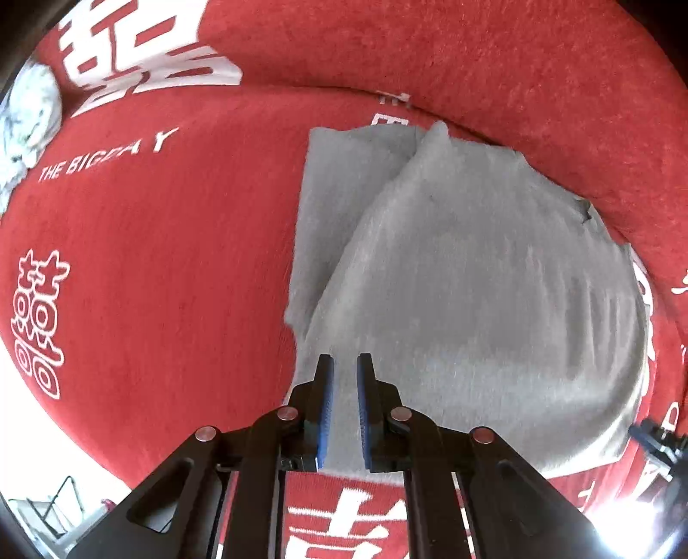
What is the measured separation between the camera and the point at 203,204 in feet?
0.595

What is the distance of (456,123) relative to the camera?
21.0 cm

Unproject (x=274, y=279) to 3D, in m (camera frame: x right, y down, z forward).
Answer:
(-0.049, -0.008, 0.174)

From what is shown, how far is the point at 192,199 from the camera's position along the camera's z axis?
181 mm

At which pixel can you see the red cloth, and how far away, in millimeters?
[172, 258], 173 millimeters

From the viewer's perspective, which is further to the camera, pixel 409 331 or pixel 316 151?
pixel 316 151

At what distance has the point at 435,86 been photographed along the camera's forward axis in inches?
6.61

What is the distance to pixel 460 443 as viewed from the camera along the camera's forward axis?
6.4 cm

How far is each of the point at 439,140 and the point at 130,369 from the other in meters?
0.314

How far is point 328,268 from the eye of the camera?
154 mm

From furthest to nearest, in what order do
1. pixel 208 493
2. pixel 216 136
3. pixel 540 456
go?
pixel 216 136, pixel 540 456, pixel 208 493

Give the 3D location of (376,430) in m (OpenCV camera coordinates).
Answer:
(0.009, 0.041, 0.070)

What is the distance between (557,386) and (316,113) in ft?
0.999

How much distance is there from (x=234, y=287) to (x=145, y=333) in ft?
0.292

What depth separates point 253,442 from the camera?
61 millimetres

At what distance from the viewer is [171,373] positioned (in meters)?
0.160

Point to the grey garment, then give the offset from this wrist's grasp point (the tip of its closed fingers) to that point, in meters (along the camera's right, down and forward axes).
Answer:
(472, 301), offset (0.078, -0.028, 0.021)

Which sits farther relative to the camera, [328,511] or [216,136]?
[216,136]

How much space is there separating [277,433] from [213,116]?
0.264m
